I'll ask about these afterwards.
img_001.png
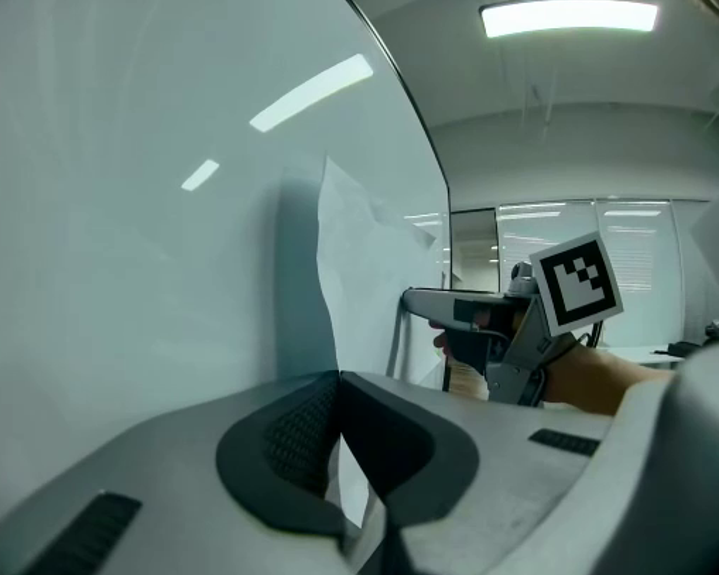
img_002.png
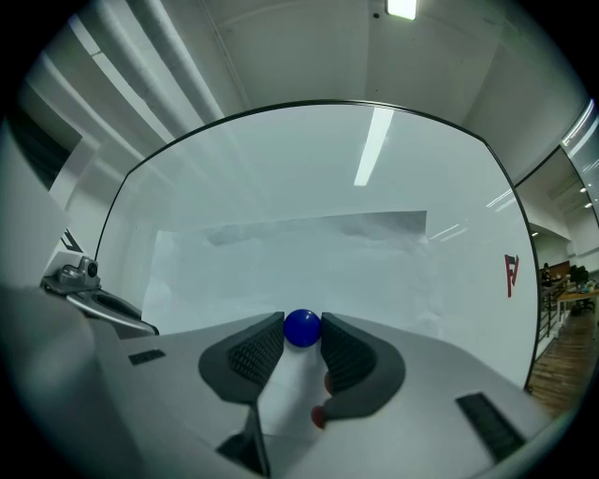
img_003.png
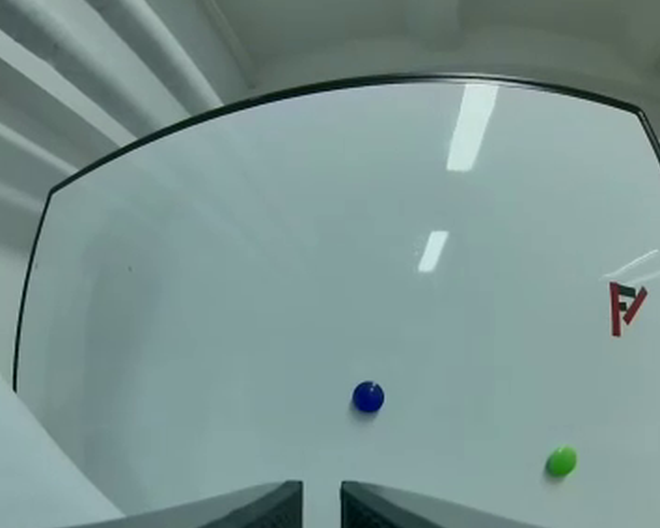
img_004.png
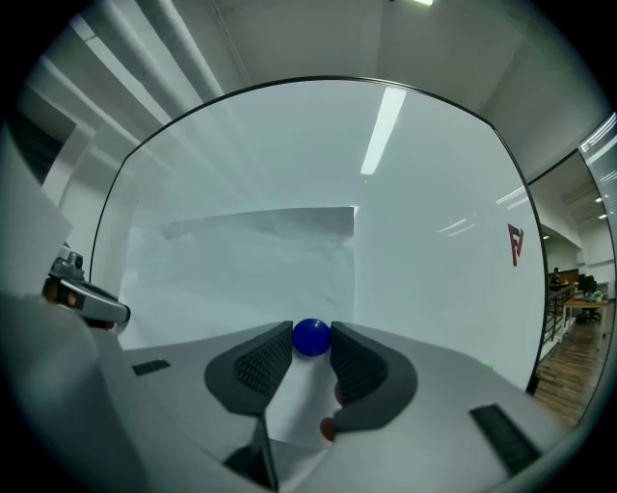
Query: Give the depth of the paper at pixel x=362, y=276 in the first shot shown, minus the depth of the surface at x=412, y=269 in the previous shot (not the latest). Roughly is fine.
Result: -13 cm
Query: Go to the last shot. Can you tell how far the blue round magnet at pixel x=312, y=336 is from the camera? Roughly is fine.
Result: 10 cm
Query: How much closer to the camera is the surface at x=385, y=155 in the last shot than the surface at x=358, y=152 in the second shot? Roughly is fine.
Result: 2 cm
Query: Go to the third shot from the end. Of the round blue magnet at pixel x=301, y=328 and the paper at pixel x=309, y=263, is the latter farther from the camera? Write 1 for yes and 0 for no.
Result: 1
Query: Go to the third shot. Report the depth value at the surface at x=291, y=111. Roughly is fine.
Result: 41 cm
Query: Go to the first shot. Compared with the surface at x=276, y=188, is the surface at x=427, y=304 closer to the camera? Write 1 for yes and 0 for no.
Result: 0
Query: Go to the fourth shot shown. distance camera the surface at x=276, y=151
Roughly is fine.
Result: 15 cm
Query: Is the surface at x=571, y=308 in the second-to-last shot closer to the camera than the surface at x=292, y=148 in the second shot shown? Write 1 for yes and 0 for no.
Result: 0
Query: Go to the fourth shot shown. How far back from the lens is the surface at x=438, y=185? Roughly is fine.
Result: 12 cm
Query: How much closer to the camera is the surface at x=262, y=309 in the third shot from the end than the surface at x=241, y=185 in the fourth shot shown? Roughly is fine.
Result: 3 cm
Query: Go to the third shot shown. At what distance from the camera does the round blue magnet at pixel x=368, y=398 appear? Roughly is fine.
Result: 24 cm
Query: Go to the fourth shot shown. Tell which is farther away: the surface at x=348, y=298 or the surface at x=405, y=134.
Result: The surface at x=405, y=134
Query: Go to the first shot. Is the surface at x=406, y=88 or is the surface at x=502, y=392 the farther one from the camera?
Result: The surface at x=406, y=88
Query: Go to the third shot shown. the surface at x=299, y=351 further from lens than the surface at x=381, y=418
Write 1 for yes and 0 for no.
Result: 1
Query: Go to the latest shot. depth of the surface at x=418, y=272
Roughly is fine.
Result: 10 cm
